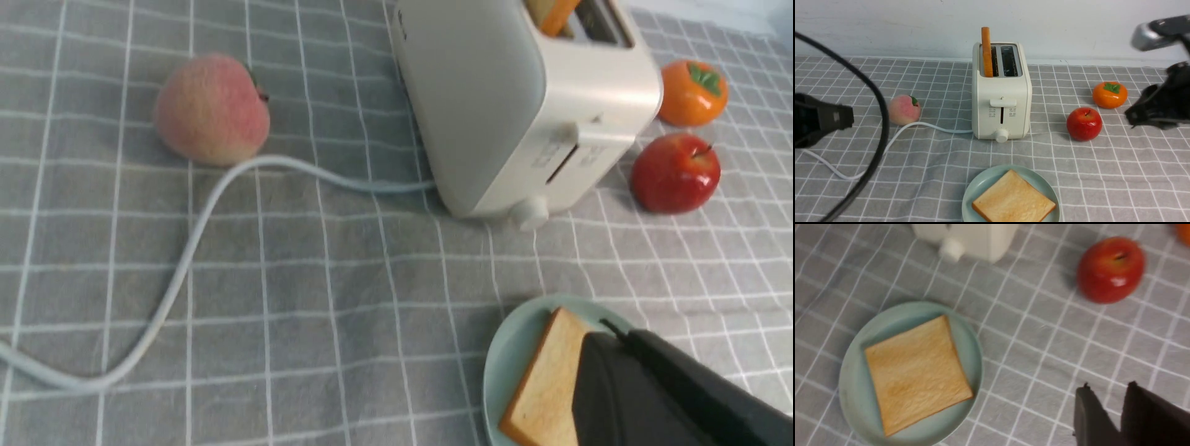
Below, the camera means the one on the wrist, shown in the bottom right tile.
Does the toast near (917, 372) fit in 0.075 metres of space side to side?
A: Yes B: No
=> B
